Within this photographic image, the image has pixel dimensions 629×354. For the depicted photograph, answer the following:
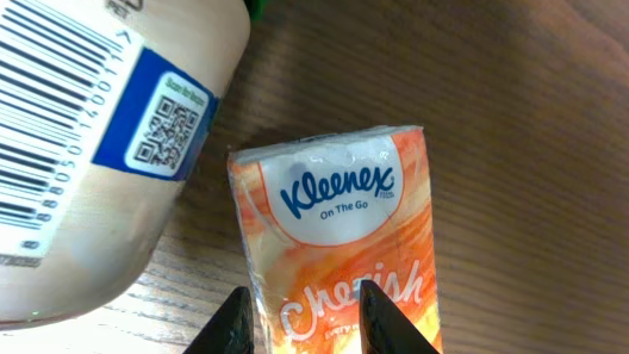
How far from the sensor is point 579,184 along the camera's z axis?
167 millimetres

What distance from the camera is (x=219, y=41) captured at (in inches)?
2.41

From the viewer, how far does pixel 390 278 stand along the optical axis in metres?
0.099

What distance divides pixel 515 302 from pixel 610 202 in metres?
0.063

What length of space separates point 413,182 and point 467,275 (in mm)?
74

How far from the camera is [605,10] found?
158mm

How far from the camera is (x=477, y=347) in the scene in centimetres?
16.0

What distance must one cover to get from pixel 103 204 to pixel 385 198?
64 mm

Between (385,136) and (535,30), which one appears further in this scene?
(535,30)

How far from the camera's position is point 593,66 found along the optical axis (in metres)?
0.160

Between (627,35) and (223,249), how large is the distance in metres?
0.182

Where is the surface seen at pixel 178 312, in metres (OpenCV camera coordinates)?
(-0.042, 0.042, 0.116)

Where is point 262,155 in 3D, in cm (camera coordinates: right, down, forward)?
(-1.2, -0.5, 8.9)

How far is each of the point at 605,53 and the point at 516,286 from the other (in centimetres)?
10.2

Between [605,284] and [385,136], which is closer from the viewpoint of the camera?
[385,136]

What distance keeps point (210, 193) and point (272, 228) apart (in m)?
0.034

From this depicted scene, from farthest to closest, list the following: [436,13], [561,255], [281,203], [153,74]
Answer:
[561,255] → [436,13] → [281,203] → [153,74]

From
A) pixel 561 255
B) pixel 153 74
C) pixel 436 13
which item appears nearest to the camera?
pixel 153 74

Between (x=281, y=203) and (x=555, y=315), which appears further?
(x=555, y=315)

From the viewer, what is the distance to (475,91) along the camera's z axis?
0.142 meters

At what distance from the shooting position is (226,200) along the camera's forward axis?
117 millimetres

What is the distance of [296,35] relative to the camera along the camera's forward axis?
0.117 metres

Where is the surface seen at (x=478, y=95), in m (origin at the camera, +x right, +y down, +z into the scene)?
(0.059, -0.029, 0.142)
